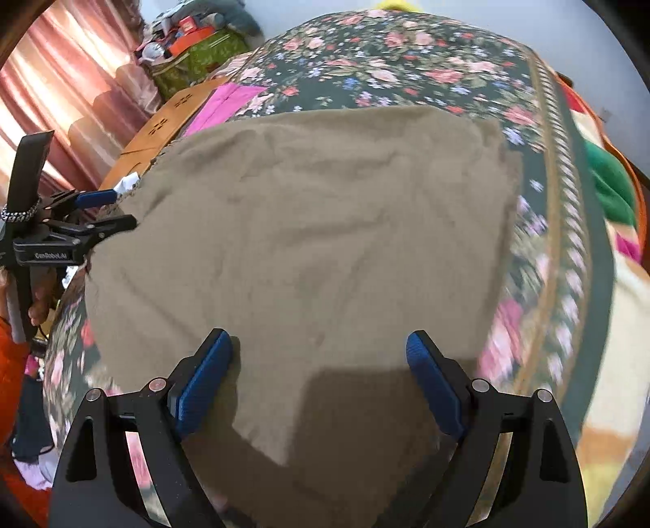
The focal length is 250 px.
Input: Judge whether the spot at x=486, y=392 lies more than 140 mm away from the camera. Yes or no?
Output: No
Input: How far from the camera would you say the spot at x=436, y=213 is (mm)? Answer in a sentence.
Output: Its depth is about 152 mm.
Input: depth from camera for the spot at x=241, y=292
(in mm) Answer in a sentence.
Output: The spot at x=241, y=292 sits about 134 mm away.
